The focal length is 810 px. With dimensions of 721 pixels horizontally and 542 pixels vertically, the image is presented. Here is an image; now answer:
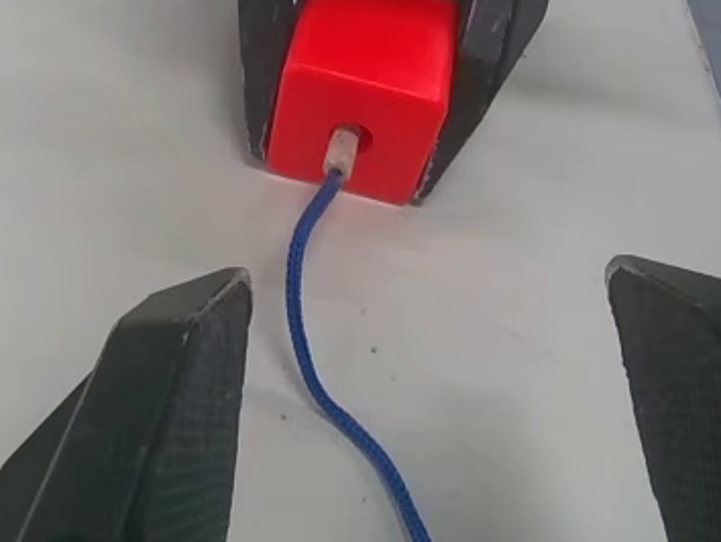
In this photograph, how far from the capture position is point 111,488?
6.1 cm

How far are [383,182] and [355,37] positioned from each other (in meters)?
0.028

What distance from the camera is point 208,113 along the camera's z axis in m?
0.158

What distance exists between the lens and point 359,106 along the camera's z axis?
0.139 m

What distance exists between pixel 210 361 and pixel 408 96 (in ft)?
0.244

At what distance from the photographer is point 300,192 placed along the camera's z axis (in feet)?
0.504

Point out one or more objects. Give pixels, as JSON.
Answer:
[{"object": "lace", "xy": [351, 424]}]

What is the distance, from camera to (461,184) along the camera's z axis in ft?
0.539

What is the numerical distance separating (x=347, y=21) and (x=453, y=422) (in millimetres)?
73

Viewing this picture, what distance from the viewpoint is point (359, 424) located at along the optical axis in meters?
0.128

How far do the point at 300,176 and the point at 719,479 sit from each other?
0.332ft

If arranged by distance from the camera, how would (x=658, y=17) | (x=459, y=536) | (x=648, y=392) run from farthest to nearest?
(x=658, y=17)
(x=459, y=536)
(x=648, y=392)

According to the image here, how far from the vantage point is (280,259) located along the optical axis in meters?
0.144

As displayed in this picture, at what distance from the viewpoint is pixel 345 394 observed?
0.434 feet

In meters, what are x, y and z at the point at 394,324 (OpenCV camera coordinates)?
(0.006, 0.009, 0.143)

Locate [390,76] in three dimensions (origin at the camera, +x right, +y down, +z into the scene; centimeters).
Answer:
(0.5, -3.4, 13.8)

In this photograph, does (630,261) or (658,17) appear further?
(658,17)

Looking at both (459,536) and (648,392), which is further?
(459,536)
